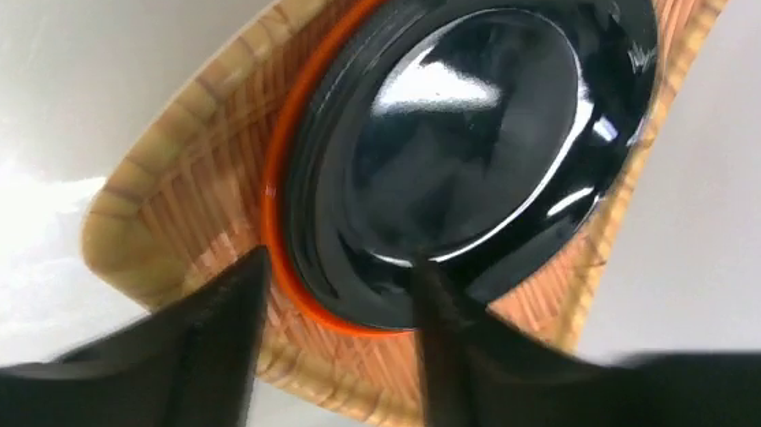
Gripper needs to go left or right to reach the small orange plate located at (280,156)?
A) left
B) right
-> A)
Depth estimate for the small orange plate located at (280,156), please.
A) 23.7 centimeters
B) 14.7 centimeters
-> B)
